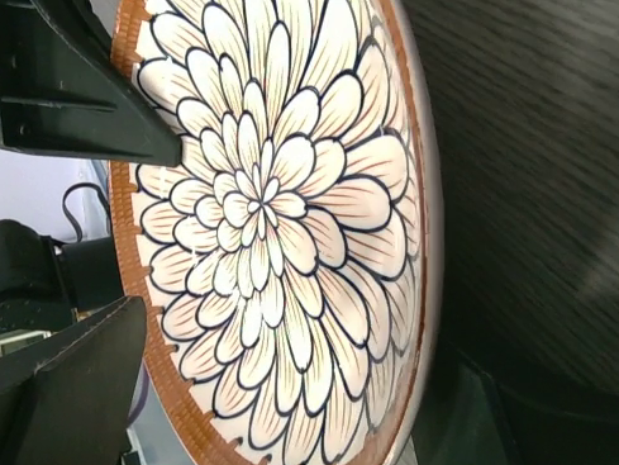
What's the camera depth reading for point 486,392?
About 86mm
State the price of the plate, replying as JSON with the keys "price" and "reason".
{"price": null, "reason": "The photo can't show what the plate cost."}
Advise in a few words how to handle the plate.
Grip the rim gently; avoid dropping it.
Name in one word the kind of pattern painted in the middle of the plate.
Floral
